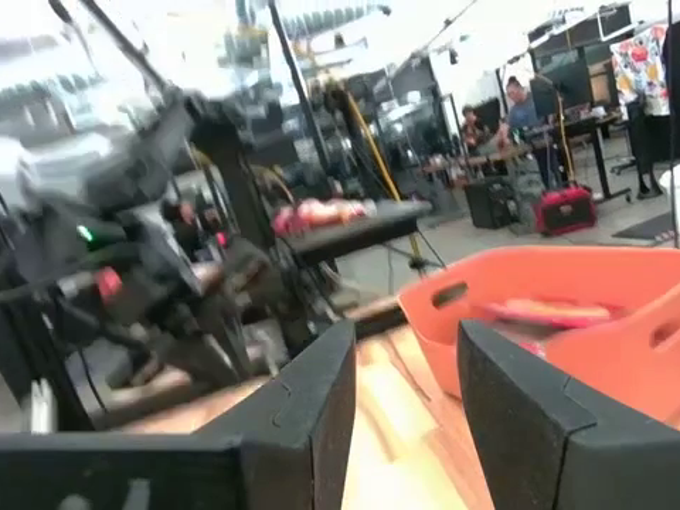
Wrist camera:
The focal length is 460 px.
Q1. Tell me the distance between the camera and the point at (672, 383). Report lengths in cm.
A1. 34.7

Q2. I'd like to know the distance between the point at (522, 288) and the point at (371, 405). Report lengths in cm.
A2. 24.4

Q3. Locate the basket with one point.
A3. (584, 340)

